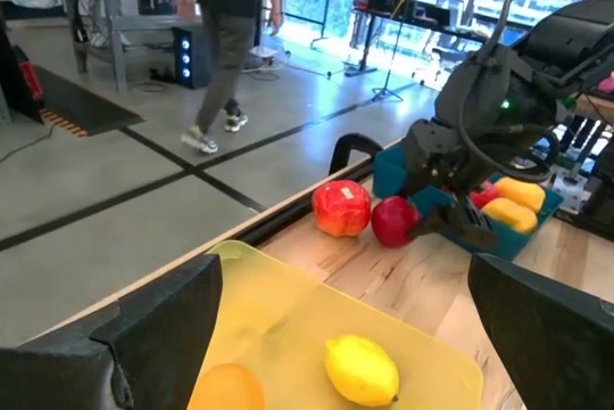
fingertip move to the lemon at (x=362, y=371) (L/R, U/D, F/B) - 3.0 centimeters to the right, 16.8 centimeters down, 13.6 centimeters forward
